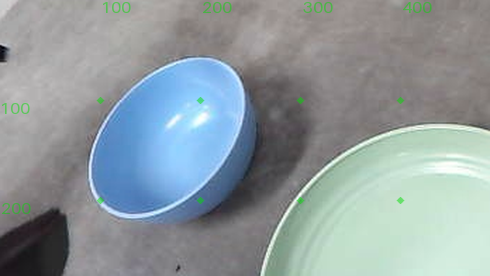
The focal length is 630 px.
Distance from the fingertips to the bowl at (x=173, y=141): 16 inches.
